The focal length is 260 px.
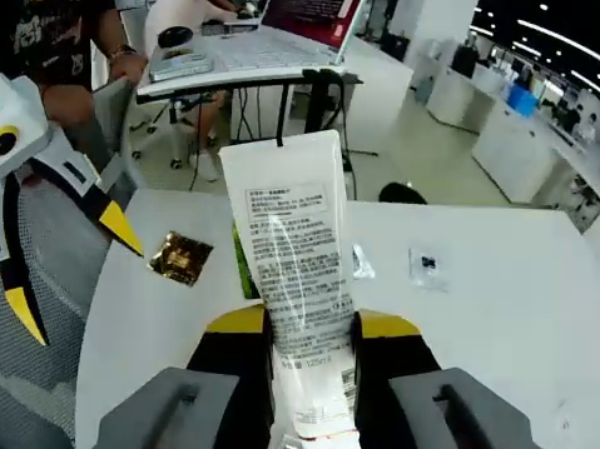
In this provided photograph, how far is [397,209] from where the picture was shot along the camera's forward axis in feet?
1.37

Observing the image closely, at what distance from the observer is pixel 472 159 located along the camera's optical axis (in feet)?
7.94

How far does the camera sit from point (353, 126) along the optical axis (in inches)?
71.29

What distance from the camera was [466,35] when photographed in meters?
2.81

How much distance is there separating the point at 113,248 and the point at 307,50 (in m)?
0.38

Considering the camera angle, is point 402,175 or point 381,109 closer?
point 381,109

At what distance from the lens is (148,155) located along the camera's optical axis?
1.57 metres

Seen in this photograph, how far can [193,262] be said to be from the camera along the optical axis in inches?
11.55

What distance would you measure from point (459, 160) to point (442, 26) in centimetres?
248.1

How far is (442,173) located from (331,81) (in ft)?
7.14

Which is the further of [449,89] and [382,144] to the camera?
[449,89]

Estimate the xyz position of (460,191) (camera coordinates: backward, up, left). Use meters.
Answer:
(-1.920, 0.243, -1.341)

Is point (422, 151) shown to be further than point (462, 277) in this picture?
Yes

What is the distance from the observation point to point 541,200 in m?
1.99

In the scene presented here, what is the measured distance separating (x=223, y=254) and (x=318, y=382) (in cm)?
22.2

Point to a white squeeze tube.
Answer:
[293,263]

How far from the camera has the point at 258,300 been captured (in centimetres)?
27.5

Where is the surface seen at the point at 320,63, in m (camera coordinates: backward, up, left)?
(-0.282, 0.198, -0.023)
